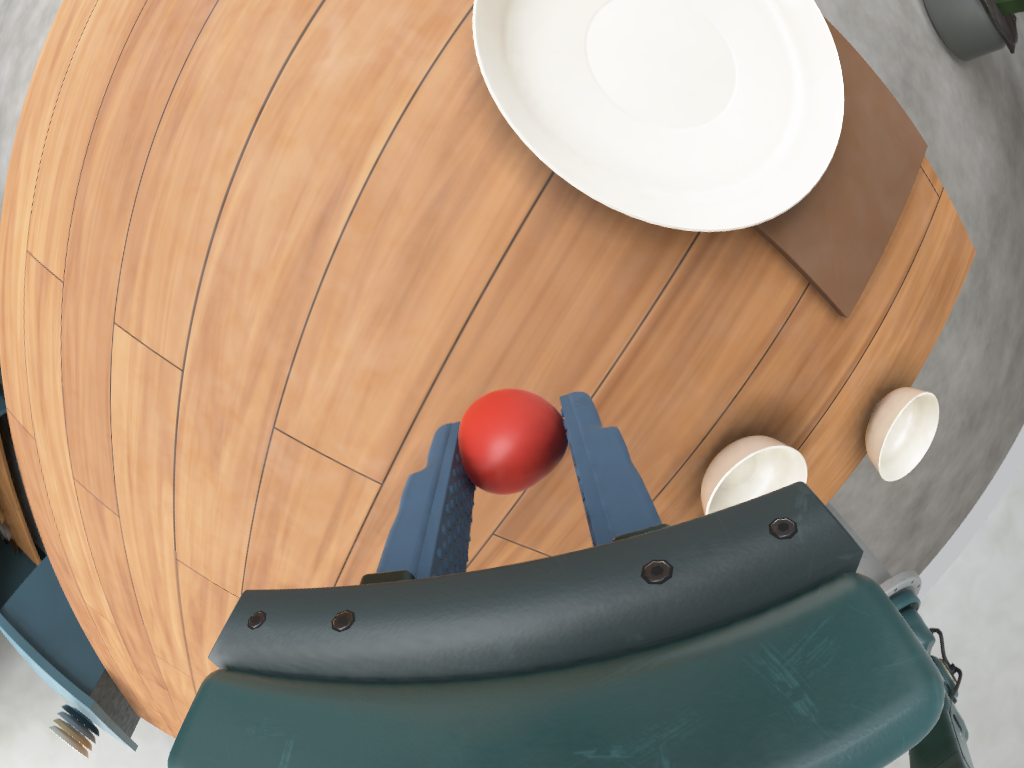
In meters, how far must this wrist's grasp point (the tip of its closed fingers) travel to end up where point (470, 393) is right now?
0.226

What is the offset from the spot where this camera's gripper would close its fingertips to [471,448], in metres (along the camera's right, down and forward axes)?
(-0.014, 0.002, -0.025)

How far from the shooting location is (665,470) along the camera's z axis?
0.409 m

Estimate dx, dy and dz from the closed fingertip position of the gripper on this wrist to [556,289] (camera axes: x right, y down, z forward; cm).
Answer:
(3.5, -9.5, 18.7)

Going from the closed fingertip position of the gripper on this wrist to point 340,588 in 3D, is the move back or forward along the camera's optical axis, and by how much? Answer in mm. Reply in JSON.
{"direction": "back", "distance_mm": 86}

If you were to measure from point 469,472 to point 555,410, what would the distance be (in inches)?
1.35

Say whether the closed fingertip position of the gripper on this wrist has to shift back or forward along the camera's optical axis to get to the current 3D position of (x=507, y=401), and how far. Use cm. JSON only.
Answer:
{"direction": "back", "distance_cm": 2.1}

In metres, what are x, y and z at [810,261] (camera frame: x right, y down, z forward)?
(0.276, -0.113, 0.309)

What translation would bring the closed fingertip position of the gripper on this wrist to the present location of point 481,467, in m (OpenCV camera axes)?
(-0.011, 0.008, -0.028)

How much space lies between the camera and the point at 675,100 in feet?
0.875

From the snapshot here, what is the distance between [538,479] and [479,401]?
0.103 ft

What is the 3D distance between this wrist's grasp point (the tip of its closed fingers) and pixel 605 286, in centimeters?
22.3

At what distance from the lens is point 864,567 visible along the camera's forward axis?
412 millimetres

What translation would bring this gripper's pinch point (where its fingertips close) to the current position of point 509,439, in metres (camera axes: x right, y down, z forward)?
(-0.002, -0.001, -0.030)

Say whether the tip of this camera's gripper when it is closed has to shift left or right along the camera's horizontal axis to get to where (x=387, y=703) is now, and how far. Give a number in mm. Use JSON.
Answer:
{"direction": "left", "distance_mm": 18}

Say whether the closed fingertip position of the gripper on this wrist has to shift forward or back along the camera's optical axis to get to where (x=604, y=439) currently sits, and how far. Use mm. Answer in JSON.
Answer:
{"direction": "back", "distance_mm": 40}

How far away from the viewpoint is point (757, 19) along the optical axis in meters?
0.220

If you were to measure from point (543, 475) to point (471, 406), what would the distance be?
0.032 m

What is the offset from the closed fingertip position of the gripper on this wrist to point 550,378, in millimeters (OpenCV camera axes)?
(32, -22, 217)

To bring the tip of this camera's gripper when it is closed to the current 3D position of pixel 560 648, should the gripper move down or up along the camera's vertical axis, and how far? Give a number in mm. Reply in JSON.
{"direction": "down", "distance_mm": 17}
